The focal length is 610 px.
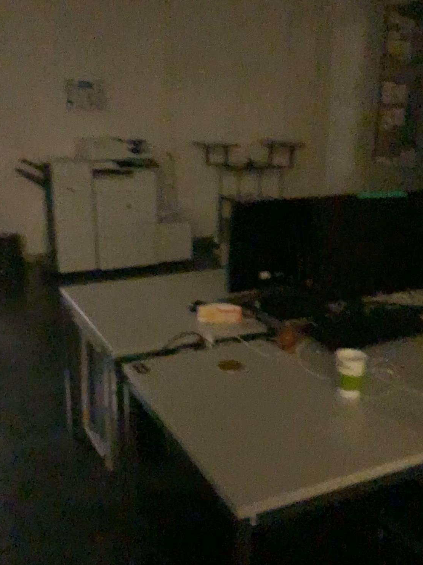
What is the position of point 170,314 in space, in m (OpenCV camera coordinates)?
(-0.16, 0.13, 2.41)

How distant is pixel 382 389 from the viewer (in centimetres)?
181

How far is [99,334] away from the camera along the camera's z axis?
93.6 inches

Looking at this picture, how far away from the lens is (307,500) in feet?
4.46

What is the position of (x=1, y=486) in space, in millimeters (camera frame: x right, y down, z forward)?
(-861, 838, 2546)

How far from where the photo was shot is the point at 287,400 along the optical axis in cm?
174

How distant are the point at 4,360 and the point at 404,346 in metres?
2.52

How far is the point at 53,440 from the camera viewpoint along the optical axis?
9.45ft

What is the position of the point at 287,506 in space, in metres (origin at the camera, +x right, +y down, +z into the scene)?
(0.18, 0.53, 1.45)

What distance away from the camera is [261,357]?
6.64 ft

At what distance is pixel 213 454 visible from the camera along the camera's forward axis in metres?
1.48

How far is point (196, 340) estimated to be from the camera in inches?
85.7

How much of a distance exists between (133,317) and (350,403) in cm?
101

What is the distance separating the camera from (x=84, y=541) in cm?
223
